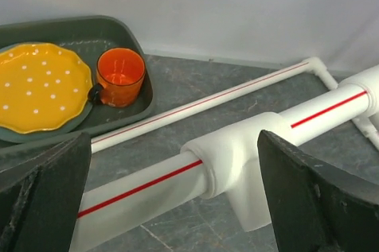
the tee at column 235, row 159/the orange mug at column 120, row 75 closer to jaws ... The tee
